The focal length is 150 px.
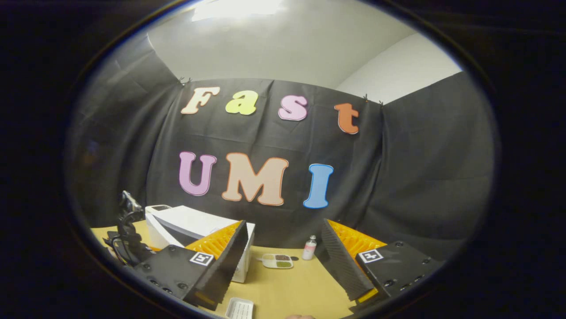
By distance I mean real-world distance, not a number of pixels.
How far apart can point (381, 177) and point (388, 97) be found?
90.4cm

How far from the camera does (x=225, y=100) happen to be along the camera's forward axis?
894mm

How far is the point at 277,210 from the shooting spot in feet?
2.640

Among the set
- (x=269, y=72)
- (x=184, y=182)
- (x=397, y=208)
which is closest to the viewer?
(x=397, y=208)

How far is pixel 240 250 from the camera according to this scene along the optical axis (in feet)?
0.336

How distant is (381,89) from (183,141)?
1.910 meters

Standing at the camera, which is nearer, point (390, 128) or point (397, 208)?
point (397, 208)

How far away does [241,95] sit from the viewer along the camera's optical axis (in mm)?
916

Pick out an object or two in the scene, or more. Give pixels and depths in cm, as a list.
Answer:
- small bottle (310, 248): 64.2 cm

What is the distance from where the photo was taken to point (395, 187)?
2.247 ft

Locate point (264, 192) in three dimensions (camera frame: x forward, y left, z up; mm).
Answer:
(812, 117, -197)

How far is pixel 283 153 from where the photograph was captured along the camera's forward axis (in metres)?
0.867

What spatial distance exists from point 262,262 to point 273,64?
2520 millimetres

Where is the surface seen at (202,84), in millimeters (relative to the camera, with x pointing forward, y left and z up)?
(912, 715, 778)

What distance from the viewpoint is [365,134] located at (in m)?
0.960

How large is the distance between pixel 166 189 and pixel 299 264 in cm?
101.2

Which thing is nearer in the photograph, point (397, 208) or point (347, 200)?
point (397, 208)

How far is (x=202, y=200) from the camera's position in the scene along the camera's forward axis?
0.759m
